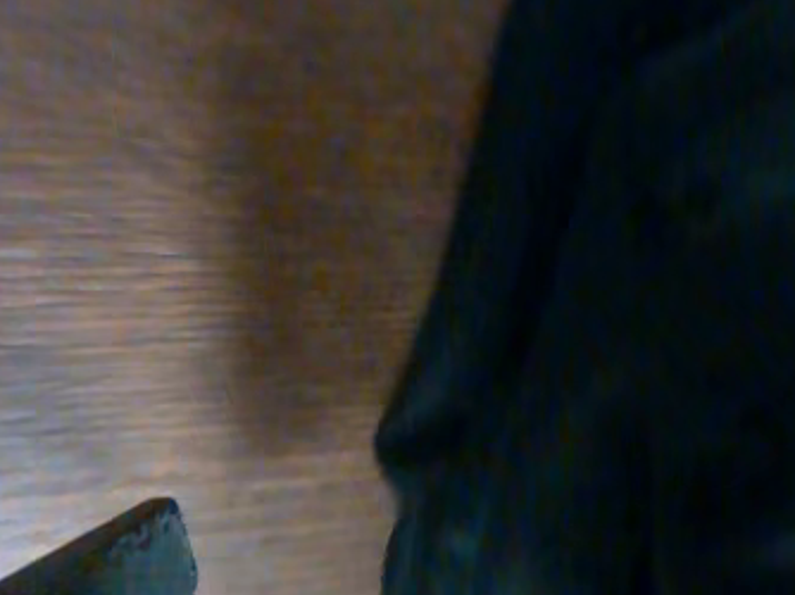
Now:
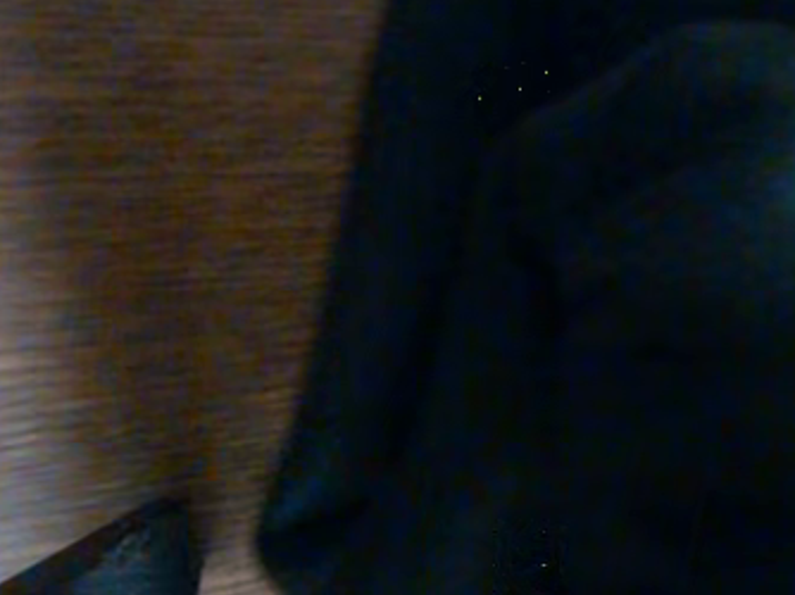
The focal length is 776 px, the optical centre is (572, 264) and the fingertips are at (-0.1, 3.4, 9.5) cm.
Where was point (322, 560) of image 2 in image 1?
[433, 460]
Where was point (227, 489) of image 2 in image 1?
[354, 395]
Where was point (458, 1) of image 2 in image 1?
out of view
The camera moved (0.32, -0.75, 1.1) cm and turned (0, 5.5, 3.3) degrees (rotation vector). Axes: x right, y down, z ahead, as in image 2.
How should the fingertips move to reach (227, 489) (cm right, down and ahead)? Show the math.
Match in image 1: (354, 395)
Lens distortion: small
Without the rotation = (354, 395) rotated by (0, -5.5, -3.3) degrees = (279, 414)
Disparity in y = 414 − 489 = -75 px
Pixels from centre = 414 − 264 = 150 px
Depth = (focal length × move down − pixels from centre × move ahead) ÷ disparity = (776 × (-0.75) − 150 × 1.1) ÷ (-75) = (-582 − 165) ÷ (-75) = -747 ÷ (-75) = 10.0 cm
Right of the camera = (x − centre x) × depth ÷ focal length = (227 − 572) × 10.0 ÷ 776 = -4.4 cm
Down from the camera = (y − centre y) × depth ÷ focal length = (489 − 264) × 10.0 ÷ 776 = 2.9 cm
Offset = (right, down, depth) − fingertips = (-4.4, 2.9, 10.0) − (-0.1, 3.4, 9.5) = (-4.3, -0.5, 0.5) cm
Would the fingertips close on that exact spot? maybe
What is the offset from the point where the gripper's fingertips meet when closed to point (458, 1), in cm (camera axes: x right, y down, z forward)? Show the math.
Match in image 1: out of view, so can't triangulate
Estimated depth ≈ 10.0 cm
Right of the camera = (x − centre x) × depth ÷ focal length = (458 − 572) × 10.0 ÷ 776 = -1.5 cm
Down from the camera = (y − centre y) × depth ÷ focal length = (1 − 264) × 10.0 ÷ 776 = -3.4 cm
Offset = (right, down, depth) − fingertips = (-1.5, -3.4, 10.0) − (-0.1, 3.4, 9.5) = (-1.4, -6.8, 0.5) cm
Would the fingertips close on that exact spot? no
